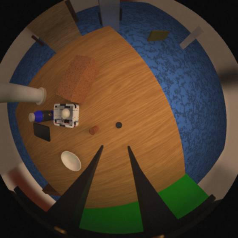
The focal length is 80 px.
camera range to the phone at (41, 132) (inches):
10.9
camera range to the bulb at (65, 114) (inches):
9.7
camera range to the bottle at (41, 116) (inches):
7.9
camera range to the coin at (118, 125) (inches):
11.2
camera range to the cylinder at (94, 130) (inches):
9.2
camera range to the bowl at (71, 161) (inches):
11.6
